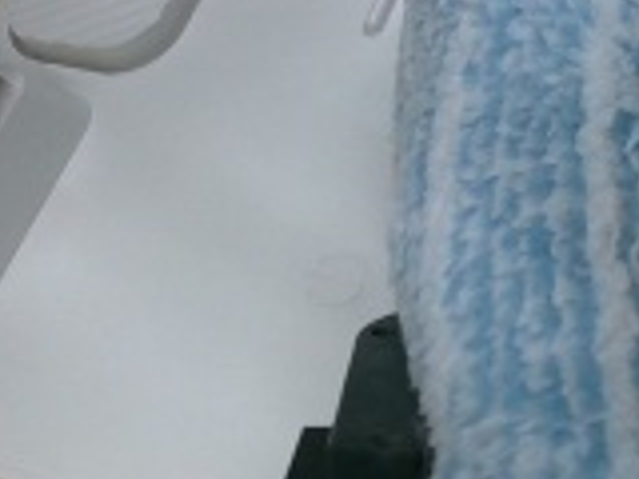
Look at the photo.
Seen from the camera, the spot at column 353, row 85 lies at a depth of 16.1 centimeters.
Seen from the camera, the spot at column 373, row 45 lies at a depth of 16.3 centimeters.
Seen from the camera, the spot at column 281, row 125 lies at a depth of 16.3 centimeters.
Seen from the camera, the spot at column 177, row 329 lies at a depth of 15.5 centimeters.
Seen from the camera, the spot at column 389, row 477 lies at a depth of 7.1 centimeters.
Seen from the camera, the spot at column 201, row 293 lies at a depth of 15.6 centimeters.
